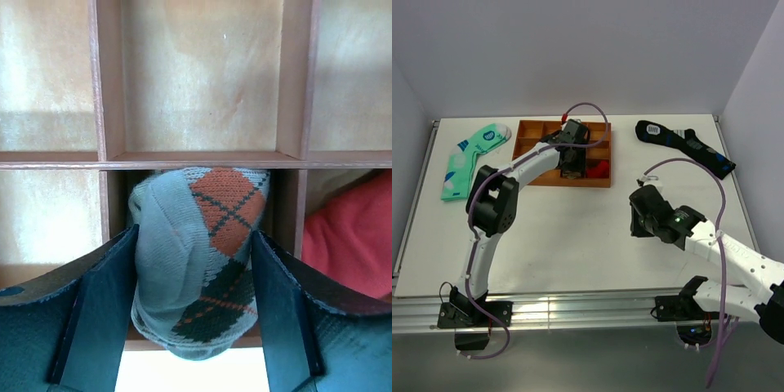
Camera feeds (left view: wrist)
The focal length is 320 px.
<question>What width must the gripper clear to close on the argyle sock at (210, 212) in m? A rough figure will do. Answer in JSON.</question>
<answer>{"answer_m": 0.05}</answer>
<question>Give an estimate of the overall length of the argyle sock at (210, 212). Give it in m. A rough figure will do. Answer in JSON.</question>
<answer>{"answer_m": 0.08}</answer>
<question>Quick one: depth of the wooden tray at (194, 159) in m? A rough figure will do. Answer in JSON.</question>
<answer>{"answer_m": 0.13}</answer>
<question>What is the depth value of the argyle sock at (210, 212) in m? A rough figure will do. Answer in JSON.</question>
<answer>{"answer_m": 0.12}</answer>
